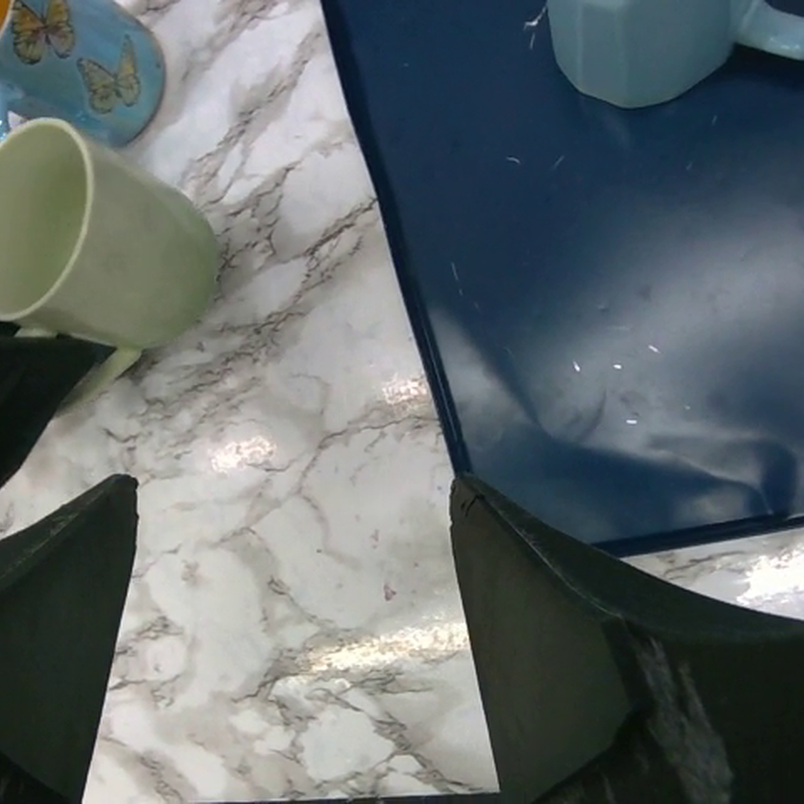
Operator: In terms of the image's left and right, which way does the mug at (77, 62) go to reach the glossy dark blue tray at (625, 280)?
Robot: Right.
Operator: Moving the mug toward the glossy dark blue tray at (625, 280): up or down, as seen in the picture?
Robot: Down.
